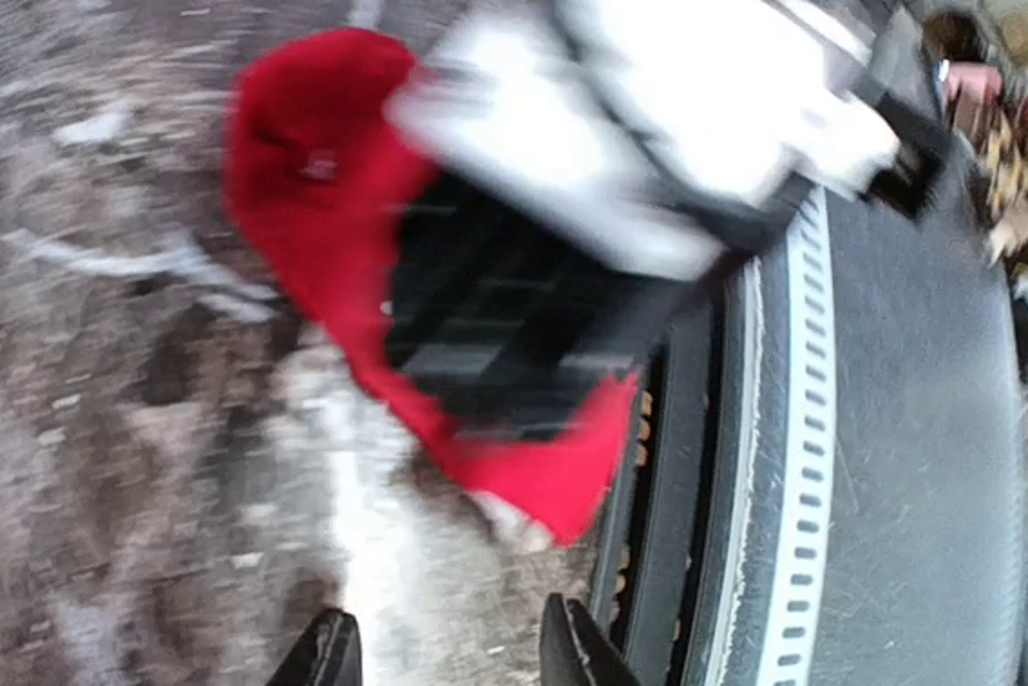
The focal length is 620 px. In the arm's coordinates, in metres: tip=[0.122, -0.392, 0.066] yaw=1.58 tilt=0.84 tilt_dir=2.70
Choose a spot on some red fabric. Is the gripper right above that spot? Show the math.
Red fabric: pixel (317, 171)
Where the gripper would land: (351, 586)
Gap right in the picture ≈ -0.016 m
Gap up in the picture ≈ 0.101 m
Picture right, in the arm's axes = (cos(yaw), sin(yaw)) = (cos(1.58), sin(1.58)) = (-0.009, 1.000)
Picture up, in the arm's axes = (-sin(yaw), cos(yaw)) = (-1.000, -0.009)
Move = gap right × picture right + gap up × picture up = -0.016 × (-0.009, 1.000) + 0.101 × (-1.000, -0.009) = (-0.101, -0.017) m
Target = tip + move = (0.122, -0.392) + (-0.101, -0.017) = (0.021, -0.409) m
Distance to move = √((-0.101)² + (-0.017)²) = 0.102 m
Lined up (within 0.02 m)? 0.102 ≥ 0.02, so no
